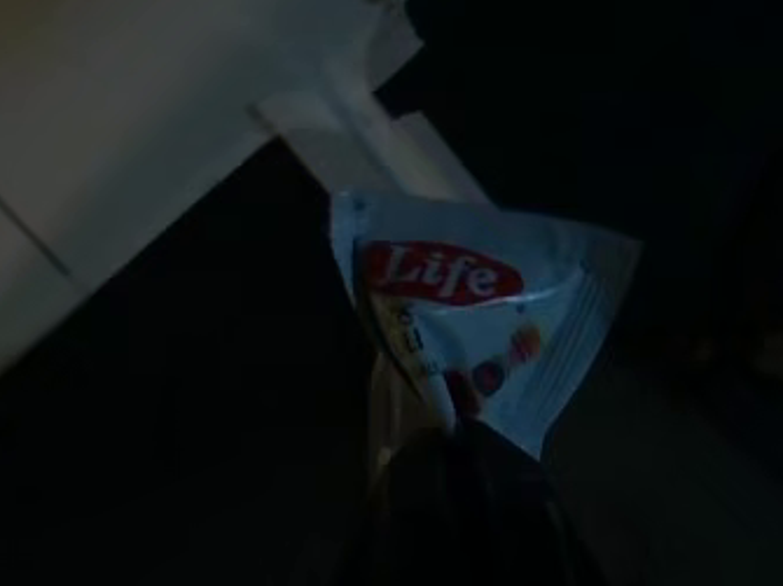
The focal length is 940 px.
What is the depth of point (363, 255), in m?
0.124
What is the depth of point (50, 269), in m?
0.530
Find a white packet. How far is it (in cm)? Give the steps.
Pixel: (480, 304)
Edges: (335, 259), (597, 353)
Span in the image = √((597 - 335)² + (353 - 259)²) = 278 px
Actual span ≈ 3.8 cm
Depth = focal length · actual span / span in the image = 940 · 3.8 / 278 = 12.8 cm
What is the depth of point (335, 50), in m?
0.517
